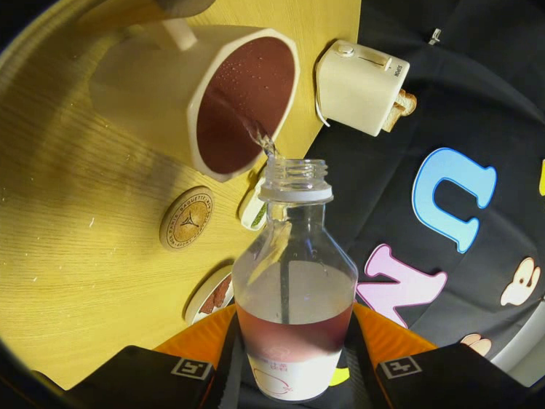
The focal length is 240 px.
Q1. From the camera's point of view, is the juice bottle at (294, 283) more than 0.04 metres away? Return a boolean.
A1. True

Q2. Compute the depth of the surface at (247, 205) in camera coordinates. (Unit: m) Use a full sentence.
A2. The estimated depth of the surface at (247, 205) from the camera is 0.38 metres.

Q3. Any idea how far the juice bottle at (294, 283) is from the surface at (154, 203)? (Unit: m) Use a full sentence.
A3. The Euclidean distance from the juice bottle at (294, 283) to the surface at (154, 203) measures 0.17 metres.

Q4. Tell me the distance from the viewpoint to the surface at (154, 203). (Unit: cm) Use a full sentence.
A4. The distance from the camera to the surface at (154, 203) is 20 centimetres.

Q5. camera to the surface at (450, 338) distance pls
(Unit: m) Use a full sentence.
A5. Looking through the camera, the surface at (450, 338) is about 0.54 metres away.

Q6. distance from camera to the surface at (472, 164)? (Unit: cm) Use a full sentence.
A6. The surface at (472, 164) has a depth from the camera of 57 centimetres.

